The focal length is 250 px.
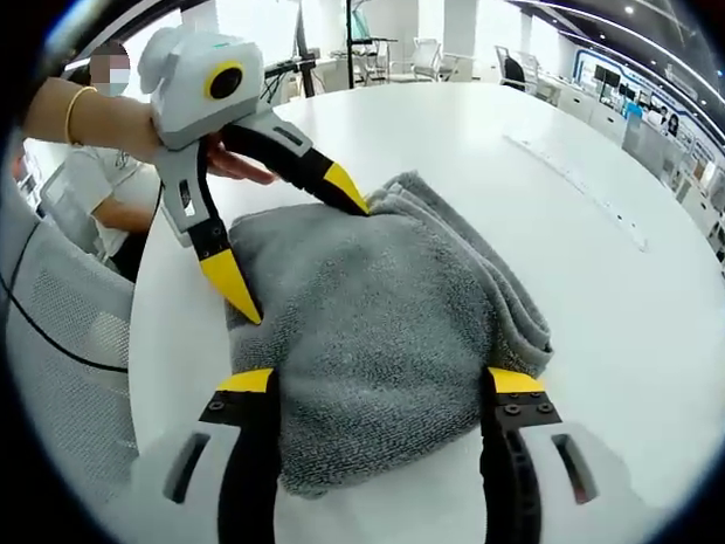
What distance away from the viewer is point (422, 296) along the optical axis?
0.424 ft

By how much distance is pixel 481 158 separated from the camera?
0.273 metres

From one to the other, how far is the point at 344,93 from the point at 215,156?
537 millimetres

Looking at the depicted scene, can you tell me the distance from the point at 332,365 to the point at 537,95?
3077 millimetres

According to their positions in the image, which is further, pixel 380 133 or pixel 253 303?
pixel 380 133

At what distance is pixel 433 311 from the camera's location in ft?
0.407

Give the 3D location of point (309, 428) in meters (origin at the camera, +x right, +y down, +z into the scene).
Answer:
(-0.025, 0.071, 0.094)

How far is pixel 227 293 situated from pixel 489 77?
3.816 m

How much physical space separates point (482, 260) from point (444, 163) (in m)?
0.181

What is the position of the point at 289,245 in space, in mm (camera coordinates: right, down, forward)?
(-50, -18, 165)

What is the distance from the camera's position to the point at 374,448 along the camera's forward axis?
8.8 cm

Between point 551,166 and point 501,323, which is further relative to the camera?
point 551,166

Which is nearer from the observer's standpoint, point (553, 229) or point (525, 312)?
point (525, 312)

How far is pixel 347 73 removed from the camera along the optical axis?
1585mm

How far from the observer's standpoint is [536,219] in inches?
7.83

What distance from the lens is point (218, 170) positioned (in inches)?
7.27

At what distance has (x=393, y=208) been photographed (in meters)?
0.187

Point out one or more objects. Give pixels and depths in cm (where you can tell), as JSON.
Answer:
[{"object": "table", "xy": [643, 330]}, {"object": "thin strip", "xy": [573, 183], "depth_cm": 24.1}, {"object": "mesh chair", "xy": [53, 365]}, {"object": "seated person", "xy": [95, 183]}]
